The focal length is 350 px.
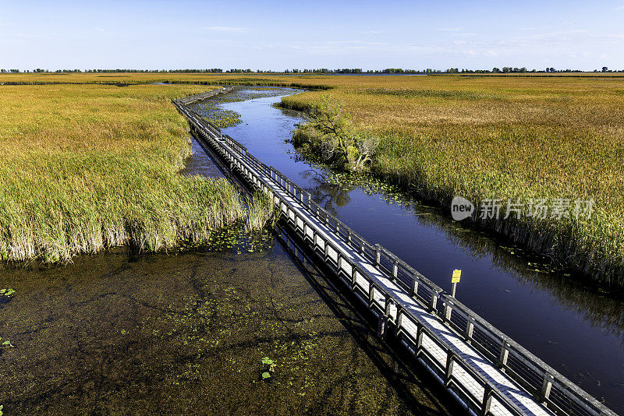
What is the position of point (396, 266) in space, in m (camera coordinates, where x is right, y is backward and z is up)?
(2.60, -10.77, -1.79)

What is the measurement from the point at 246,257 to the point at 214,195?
446 centimetres

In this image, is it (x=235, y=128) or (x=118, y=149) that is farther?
(x=235, y=128)

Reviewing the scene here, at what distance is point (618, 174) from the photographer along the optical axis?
59.6 ft

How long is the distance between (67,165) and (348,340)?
1859 centimetres

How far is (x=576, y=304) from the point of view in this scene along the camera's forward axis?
36.0 feet

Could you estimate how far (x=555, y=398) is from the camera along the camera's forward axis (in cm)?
740

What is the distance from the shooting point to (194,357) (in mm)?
8406

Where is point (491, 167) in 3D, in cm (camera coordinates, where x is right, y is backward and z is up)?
(1046, -2036, 234)

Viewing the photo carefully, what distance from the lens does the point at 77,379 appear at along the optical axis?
7.70 metres

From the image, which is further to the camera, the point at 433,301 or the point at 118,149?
the point at 118,149

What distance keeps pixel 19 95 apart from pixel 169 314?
248 ft

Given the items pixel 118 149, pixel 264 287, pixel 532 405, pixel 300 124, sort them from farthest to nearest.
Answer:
pixel 300 124, pixel 118 149, pixel 264 287, pixel 532 405

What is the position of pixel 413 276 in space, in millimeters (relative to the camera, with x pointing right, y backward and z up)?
(2961, -10180, -2008)

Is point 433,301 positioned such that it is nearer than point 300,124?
Yes

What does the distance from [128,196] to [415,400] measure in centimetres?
1382

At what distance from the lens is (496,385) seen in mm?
7078

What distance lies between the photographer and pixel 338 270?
1196 centimetres

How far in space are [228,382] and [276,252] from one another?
686 cm

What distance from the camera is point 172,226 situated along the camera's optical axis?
47.8 feet

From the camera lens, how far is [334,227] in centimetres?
1515

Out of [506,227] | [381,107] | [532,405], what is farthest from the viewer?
[381,107]

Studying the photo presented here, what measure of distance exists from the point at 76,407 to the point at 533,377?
386 inches
